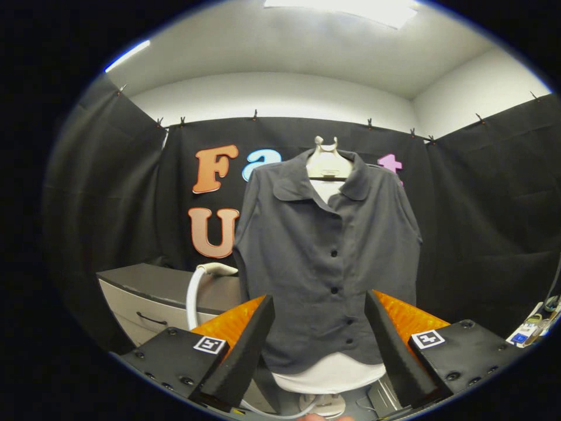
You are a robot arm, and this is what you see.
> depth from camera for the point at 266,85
60.1 in from the camera.
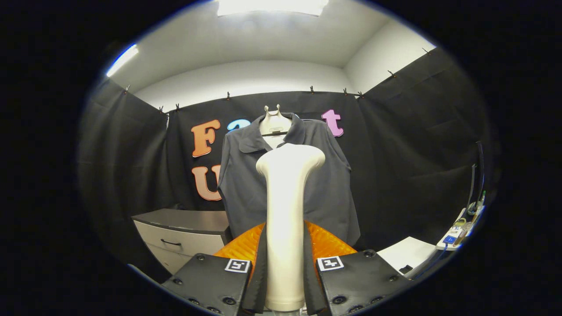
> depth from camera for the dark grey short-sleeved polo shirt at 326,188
18.3 in from the camera.
